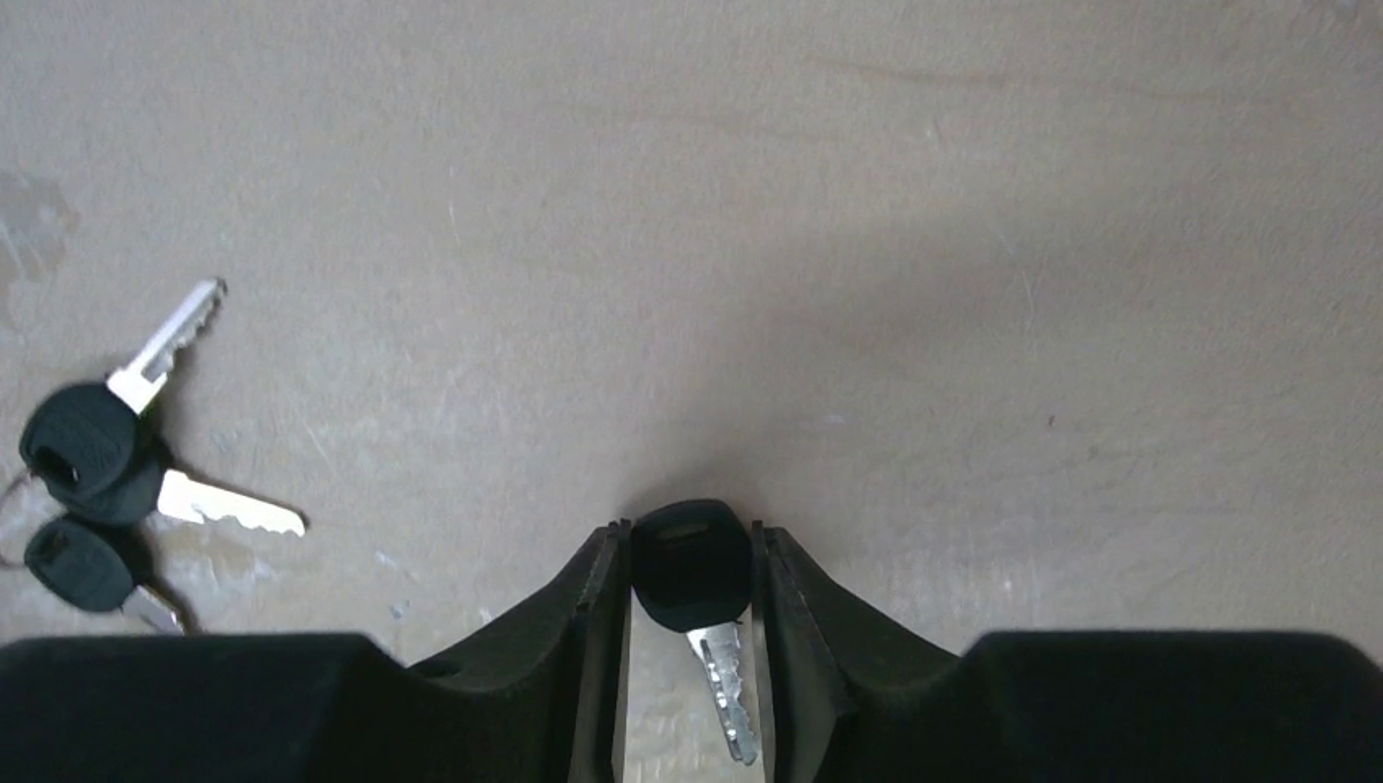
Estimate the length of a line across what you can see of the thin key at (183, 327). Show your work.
Real span ≈ 3.2 cm
Endpoints: (122, 399), (222, 283)
Span in the image = √((222 - 122)² + (399 - 283)²) = 153 px
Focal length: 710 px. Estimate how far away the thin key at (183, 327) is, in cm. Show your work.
Distance from the camera = focal length × real span / span in the image = 710 × 3.2 / 153 = 14.8 cm
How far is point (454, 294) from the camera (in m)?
0.14
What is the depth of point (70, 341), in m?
0.15
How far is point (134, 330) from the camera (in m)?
0.15
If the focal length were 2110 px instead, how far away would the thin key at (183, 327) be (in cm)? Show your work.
Distance from the camera = focal length × real span / span in the image = 2110 × 3.2 / 153 = 44.1 cm
